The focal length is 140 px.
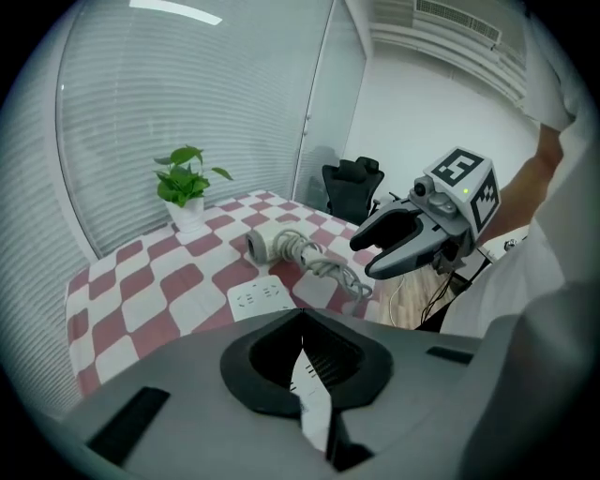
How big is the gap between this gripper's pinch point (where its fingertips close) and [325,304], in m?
0.16

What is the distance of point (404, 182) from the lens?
1474mm

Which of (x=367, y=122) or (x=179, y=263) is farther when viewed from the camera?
(x=367, y=122)

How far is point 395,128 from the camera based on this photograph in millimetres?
1237

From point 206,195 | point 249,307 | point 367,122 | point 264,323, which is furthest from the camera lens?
point 367,122

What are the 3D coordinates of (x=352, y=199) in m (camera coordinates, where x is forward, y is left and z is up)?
(1.168, -0.457, 0.348)

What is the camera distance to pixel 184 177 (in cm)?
27.6

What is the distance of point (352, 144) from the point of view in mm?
1543

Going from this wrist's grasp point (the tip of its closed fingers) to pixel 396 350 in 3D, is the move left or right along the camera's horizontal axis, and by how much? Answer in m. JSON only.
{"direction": "right", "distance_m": 0.033}

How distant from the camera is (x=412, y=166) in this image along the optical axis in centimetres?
134.2

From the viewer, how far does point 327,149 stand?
1176mm

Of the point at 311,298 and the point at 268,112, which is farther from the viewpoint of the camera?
the point at 268,112

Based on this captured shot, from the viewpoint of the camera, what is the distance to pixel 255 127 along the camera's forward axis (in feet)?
1.66

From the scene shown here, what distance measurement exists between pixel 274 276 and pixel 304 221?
0.28 metres

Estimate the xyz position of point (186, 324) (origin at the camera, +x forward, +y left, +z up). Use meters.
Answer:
(0.165, 0.179, -0.136)

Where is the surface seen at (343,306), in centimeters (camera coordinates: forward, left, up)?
(23.8, -8.0, -12.3)

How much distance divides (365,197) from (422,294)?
1243 mm

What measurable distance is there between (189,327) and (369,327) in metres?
0.25

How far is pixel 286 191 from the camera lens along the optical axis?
95.9 cm

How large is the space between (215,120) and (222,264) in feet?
1.60

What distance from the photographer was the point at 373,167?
1538 millimetres

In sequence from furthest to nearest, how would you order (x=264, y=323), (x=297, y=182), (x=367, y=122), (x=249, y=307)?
(x=367, y=122)
(x=297, y=182)
(x=249, y=307)
(x=264, y=323)

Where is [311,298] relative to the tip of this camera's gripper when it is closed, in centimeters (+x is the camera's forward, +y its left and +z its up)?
(14.3, -1.4, -5.9)

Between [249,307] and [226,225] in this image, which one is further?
[226,225]

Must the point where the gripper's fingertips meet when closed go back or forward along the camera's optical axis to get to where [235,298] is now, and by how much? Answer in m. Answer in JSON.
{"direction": "forward", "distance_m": 0.085}

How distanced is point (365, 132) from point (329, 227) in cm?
172.3

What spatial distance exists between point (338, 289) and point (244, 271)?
20.0cm
